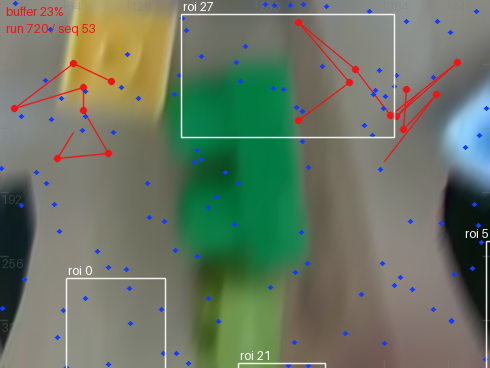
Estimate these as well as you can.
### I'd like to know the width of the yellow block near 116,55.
about 0.033m

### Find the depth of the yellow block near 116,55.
about 0.183m

